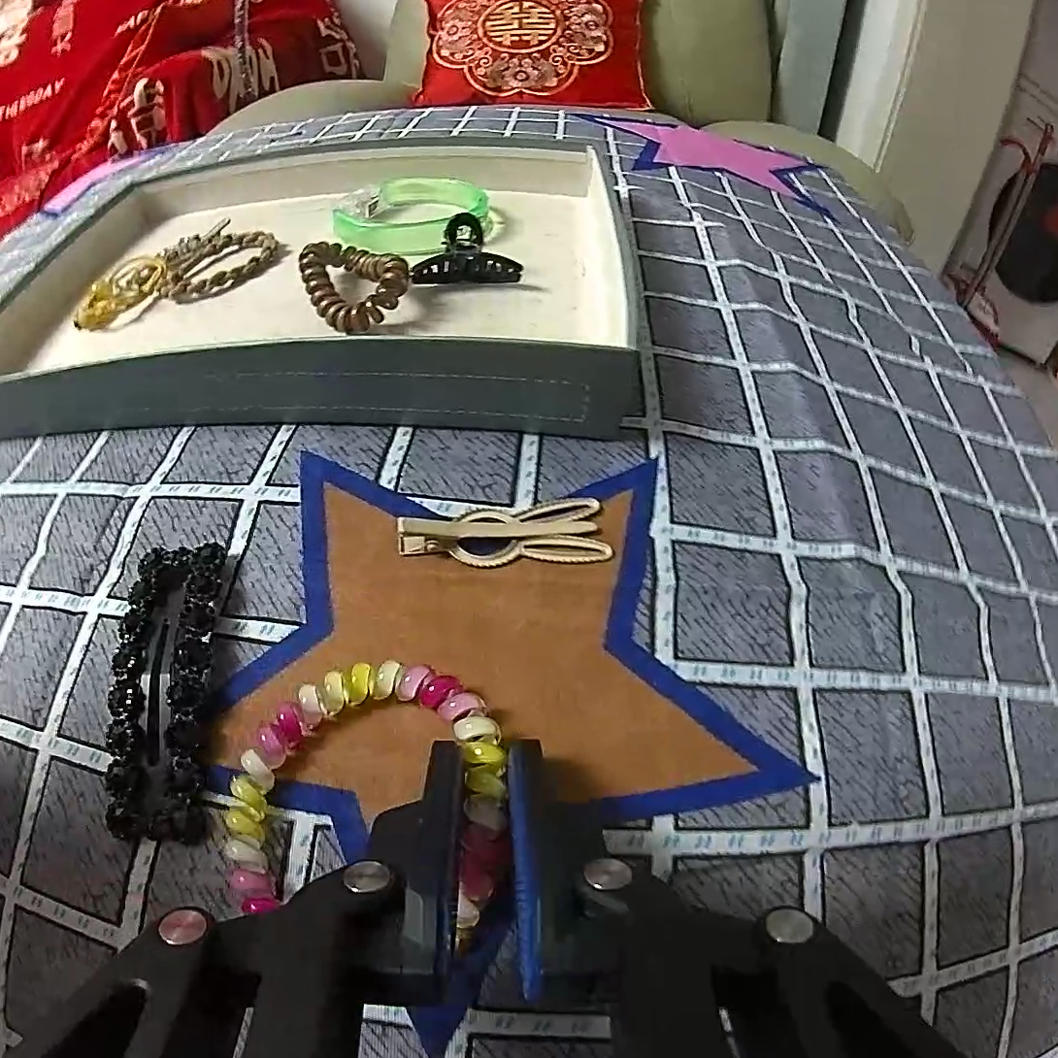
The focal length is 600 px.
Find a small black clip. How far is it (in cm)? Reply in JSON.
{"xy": [460, 261], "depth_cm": 20.7}
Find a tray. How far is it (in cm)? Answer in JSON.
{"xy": [542, 353], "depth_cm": 15.0}
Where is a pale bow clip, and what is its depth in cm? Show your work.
Pixel: (546, 533)
Edge pixels: (399, 539), (598, 529)
Size in the image = sqrt((598 - 399)**2 + (539 - 529)**2) = 199 px
Real size ~ 5.4 cm
Distance = focal length * real size / size in the image = 600 * 5.4 / 199 = 16.3 cm
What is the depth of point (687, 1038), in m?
0.04
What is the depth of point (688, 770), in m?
0.13
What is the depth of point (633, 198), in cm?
27.4
